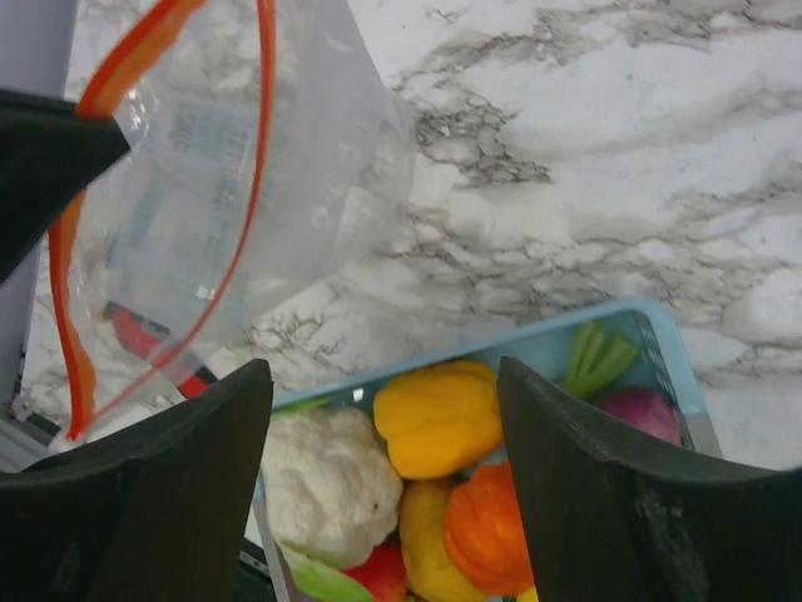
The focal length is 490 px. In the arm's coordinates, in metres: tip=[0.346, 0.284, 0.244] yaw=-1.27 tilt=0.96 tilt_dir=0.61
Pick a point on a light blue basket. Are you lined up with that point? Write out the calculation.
Light blue basket: at (541, 345)
Going straight down, the gripper lands at: (494, 341)
Offset right in the picture ≈ 0.017 m
Offset up in the picture ≈ -0.007 m
Picture right, in the arm's axes = (cos(yaw), sin(yaw)) = (cos(-1.27), sin(-1.27)) = (0.296, -0.955)
Picture up, in the arm's axes = (-sin(yaw), cos(yaw)) = (0.955, 0.296)
Move = offset right * picture right + offset up * picture up = 0.017 * (0.296, -0.955) + (-0.007) * (0.955, 0.296) = (-0.002, -0.018) m
Goal = tip + move = (0.346, 0.284) + (-0.002, -0.018) = (0.344, 0.266) m
Distance to move = sqrt((-0.002)^2 + (-0.018)^2) = 0.018 m
Lined up (within 0.02 m)? 0.018 < 0.02, so yes
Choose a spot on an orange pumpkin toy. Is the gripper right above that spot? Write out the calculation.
Orange pumpkin toy: at (483, 527)
Going straight down, the gripper lands at: (494, 341)
Offset right in the picture ≈ -0.002 m
Offset up in the picture ≈ -0.099 m
Picture right, in the arm's axes = (cos(yaw), sin(yaw)) = (cos(-1.27), sin(-1.27)) = (0.296, -0.955)
Picture up, in the arm's axes = (-sin(yaw), cos(yaw)) = (0.955, 0.296)
Move = offset right * picture right + offset up * picture up = -0.002 * (0.296, -0.955) + (-0.099) * (0.955, 0.296) = (-0.095, -0.027) m
Goal = tip + move = (0.346, 0.284) + (-0.095, -0.027) = (0.251, 0.257) m
Distance to move = sqrt((-0.095)^2 + (-0.027)^2) = 0.099 m
Lined up (within 0.02 m)? 0.099 >= 0.02, so no
